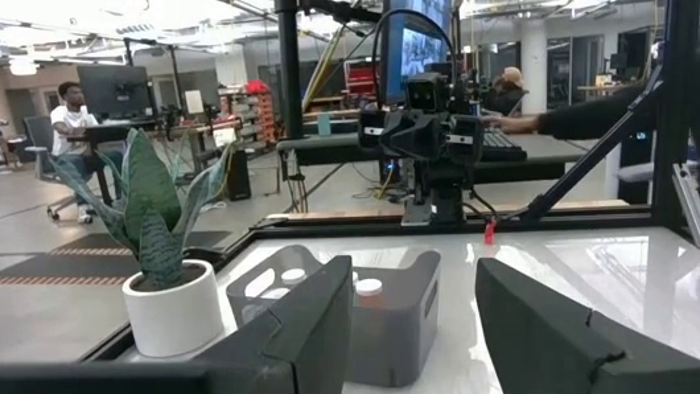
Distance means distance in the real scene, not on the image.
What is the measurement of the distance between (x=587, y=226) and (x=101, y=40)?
5.163 meters

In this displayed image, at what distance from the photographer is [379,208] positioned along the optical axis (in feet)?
2.385

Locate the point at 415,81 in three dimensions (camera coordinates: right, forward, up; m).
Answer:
(0.084, 0.540, 0.147)

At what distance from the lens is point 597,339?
0.062 meters

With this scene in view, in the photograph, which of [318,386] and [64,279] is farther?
[64,279]

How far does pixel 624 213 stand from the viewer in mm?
588

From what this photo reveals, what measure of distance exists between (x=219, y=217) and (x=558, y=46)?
137.80 inches

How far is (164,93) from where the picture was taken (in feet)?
15.424

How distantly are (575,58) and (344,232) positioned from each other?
4309 mm

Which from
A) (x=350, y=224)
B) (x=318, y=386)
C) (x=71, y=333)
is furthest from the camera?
(x=71, y=333)

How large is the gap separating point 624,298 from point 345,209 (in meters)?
0.456

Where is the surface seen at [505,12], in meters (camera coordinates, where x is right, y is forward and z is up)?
(1.483, 3.978, 1.758)

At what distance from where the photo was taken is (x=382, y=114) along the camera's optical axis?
54.9 centimetres

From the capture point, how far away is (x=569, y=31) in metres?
3.983

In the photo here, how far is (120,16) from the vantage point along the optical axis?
442.2 centimetres

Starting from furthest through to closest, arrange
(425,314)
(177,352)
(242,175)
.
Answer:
(242,175), (177,352), (425,314)

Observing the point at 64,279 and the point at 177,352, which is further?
the point at 64,279

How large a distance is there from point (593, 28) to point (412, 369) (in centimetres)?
462.2

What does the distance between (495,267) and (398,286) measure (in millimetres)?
272

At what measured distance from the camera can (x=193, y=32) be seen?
4542mm

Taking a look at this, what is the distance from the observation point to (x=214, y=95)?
4.673 metres

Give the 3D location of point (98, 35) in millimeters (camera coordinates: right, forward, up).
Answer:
(-2534, 4464, 1636)

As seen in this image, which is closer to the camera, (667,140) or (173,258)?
(173,258)
